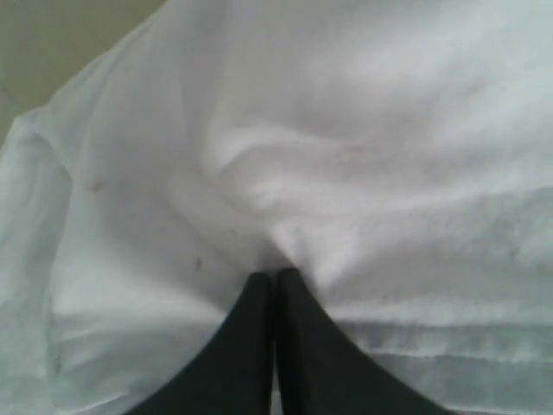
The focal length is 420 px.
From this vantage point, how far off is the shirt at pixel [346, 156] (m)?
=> 0.11 meters
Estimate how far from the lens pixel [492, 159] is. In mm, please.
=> 105 millimeters
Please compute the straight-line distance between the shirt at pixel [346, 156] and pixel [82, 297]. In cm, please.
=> 9 centimeters
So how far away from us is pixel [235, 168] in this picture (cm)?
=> 12 centimeters
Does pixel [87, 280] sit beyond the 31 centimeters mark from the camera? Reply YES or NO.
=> NO
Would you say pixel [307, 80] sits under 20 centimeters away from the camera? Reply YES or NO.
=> YES
